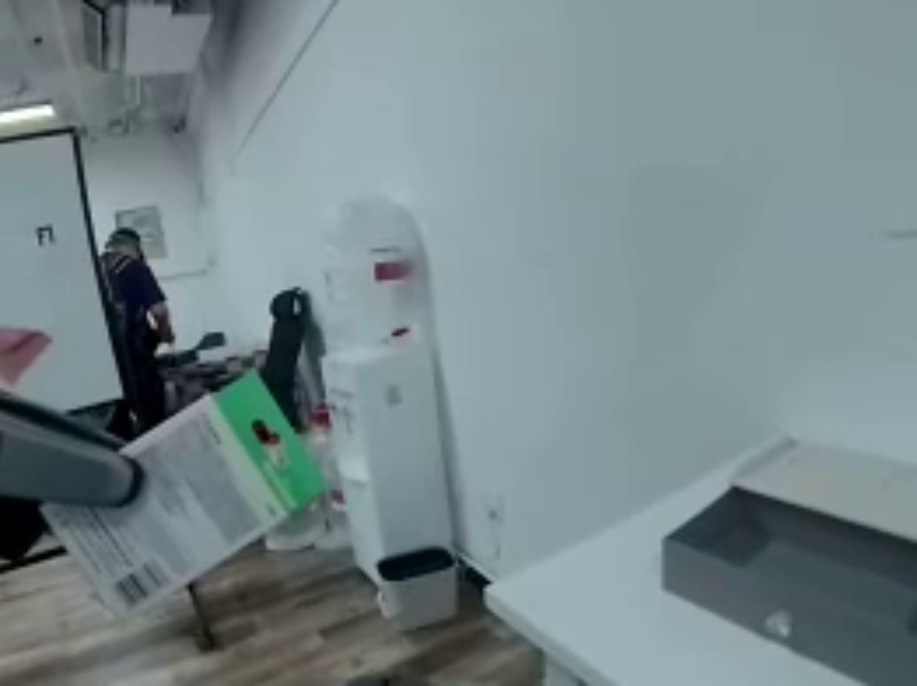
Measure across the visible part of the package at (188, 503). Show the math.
Actual size ≈ 7.2 cm
Edge pixels: (144, 434), (225, 560)
Size in the image = sqrt((225 - 144)^2 + (560 - 434)^2) = 150 px
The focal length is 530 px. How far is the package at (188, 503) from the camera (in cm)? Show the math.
Distance from the camera = focal length * actual size / size in the image = 530 * 7.2 / 150 = 25.4 cm
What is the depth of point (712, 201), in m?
0.744
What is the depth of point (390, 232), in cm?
154.4
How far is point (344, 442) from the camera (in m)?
1.719
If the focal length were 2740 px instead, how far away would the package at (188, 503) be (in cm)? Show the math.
Distance from the camera = focal length * actual size / size in the image = 2740 * 7.2 / 150 = 131.5 cm
